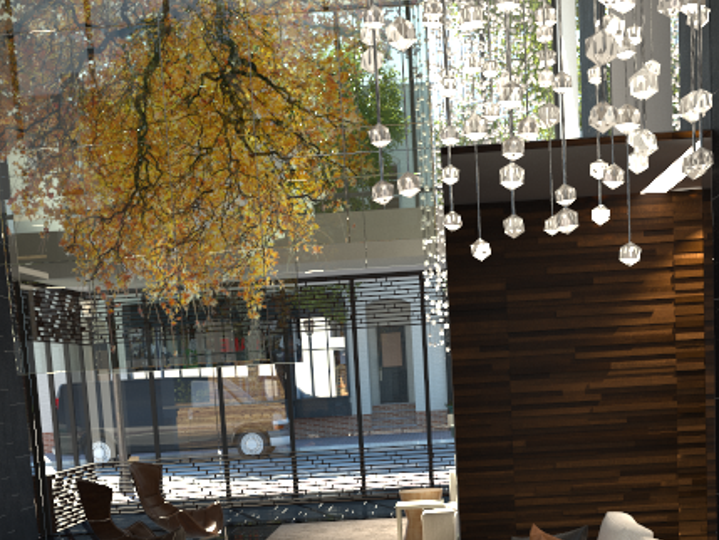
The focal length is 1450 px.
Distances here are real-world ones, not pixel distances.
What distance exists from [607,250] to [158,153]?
15.5 ft

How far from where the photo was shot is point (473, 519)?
11410 mm

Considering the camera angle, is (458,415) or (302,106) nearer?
(302,106)

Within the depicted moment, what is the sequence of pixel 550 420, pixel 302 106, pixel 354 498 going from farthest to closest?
1. pixel 550 420
2. pixel 354 498
3. pixel 302 106

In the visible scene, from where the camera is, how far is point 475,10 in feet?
9.50

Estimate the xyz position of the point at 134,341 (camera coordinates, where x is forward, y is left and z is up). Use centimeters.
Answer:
(780, 118, -38)

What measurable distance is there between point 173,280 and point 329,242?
839 mm

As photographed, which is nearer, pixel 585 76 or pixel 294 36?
pixel 294 36

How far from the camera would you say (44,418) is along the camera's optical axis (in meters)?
8.73

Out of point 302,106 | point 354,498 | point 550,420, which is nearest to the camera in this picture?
point 302,106

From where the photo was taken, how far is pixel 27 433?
872cm

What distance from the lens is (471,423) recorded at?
1148cm

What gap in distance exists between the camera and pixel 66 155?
310 inches

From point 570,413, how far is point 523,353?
0.60 meters

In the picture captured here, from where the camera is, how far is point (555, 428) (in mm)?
11457

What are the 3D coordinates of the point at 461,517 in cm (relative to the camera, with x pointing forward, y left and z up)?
(1142, -81, -192)

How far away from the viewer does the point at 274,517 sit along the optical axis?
8.61 metres

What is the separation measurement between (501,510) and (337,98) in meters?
4.68

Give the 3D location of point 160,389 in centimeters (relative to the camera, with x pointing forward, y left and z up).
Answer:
(870, 118, -70)

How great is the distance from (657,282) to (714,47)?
128 inches

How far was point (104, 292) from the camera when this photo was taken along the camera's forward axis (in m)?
7.82

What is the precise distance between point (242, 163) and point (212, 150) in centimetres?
17

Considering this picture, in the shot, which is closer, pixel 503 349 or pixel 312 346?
pixel 312 346
